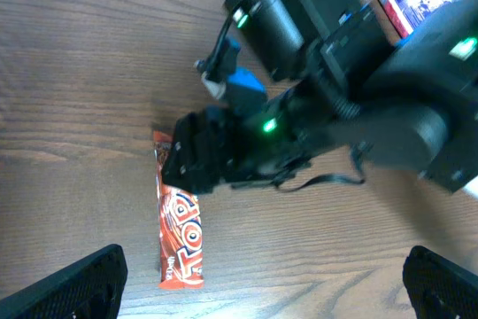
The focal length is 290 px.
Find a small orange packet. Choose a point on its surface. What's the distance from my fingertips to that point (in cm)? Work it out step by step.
Where the fingertips would meet: at (260, 262), depth ~ 9.5 cm
Small orange packet: at (177, 202), depth ~ 32.3 cm
Ahead = object depth - fingertip depth = 32.3 - 9.5 = 22.8 cm
Right of the fingertips ~ -9.6 cm
Down from the fingertips ~ 1.4 cm
Total distance = sqrt(ahead**2 + right**2 + down**2) = sqrt(22.8**2 + (-9.6)**2 + 1.4**2) = 24.8 cm
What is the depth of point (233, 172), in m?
0.228
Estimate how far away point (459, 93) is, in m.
0.108
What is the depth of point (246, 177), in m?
0.239
